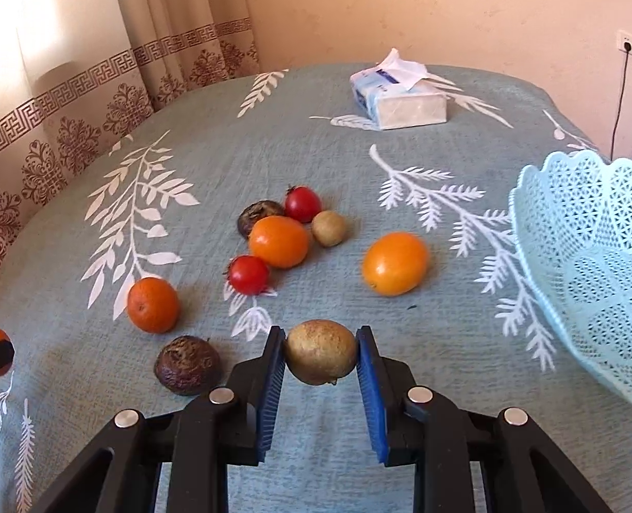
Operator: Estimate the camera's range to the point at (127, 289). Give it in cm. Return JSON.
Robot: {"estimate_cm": 23.7}
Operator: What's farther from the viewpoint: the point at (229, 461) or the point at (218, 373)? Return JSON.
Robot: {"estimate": "point at (218, 373)"}
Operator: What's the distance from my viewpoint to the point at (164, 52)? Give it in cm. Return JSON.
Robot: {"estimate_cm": 58.0}
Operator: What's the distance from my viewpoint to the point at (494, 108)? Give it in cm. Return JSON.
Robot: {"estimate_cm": 37.1}
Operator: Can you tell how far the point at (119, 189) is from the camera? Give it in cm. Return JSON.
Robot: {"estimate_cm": 36.5}
